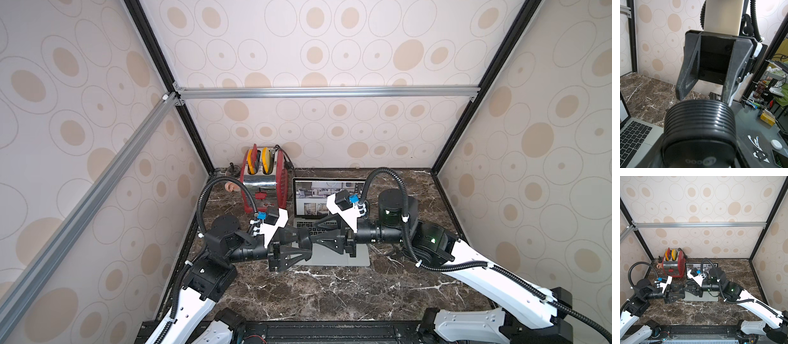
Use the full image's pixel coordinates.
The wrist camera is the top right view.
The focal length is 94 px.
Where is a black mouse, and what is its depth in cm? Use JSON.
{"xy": [699, 123], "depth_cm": 5.8}
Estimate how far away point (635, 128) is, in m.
0.426
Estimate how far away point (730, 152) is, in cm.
6.3
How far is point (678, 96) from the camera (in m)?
0.087
